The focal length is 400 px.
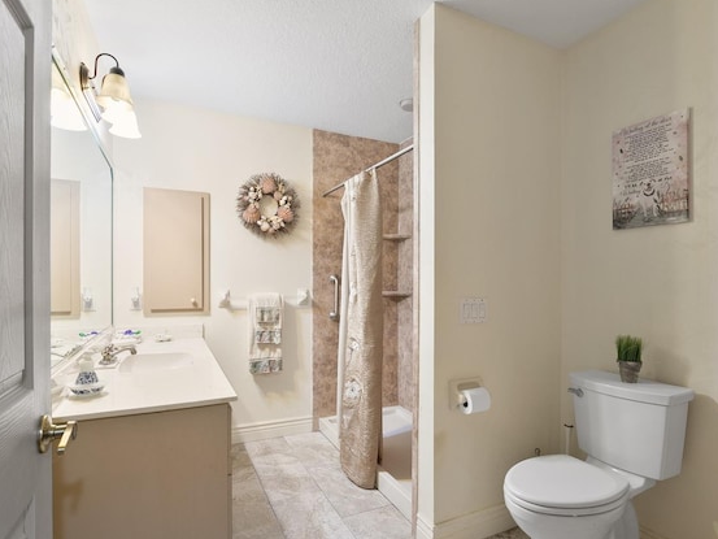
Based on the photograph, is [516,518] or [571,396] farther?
[571,396]

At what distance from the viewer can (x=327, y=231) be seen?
123 inches

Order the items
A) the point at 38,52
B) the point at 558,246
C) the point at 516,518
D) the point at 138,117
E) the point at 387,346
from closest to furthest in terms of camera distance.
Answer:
the point at 38,52
the point at 516,518
the point at 558,246
the point at 138,117
the point at 387,346

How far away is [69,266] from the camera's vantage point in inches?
55.4

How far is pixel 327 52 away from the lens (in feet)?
6.85

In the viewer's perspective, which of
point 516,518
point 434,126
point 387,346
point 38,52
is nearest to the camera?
point 38,52

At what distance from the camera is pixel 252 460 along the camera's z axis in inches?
102

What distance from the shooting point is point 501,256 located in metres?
1.94

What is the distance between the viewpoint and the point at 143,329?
257 cm

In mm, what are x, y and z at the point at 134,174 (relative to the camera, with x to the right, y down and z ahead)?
(-1464, -618, 2592)

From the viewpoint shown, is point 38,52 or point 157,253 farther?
point 157,253

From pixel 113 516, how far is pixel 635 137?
8.17ft

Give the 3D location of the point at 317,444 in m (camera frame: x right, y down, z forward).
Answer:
(-0.29, 1.25, 2.83)

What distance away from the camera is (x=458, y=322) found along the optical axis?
1819mm

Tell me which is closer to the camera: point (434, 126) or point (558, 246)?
point (434, 126)

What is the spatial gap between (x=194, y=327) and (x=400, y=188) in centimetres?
197

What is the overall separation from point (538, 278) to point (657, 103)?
915 mm

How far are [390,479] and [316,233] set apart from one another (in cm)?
177

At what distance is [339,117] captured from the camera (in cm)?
288

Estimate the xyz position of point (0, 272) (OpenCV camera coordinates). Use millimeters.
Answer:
(-512, 4, 569)

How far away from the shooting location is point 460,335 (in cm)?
182

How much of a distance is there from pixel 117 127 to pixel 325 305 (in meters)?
1.80

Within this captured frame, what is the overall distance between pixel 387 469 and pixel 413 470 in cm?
56
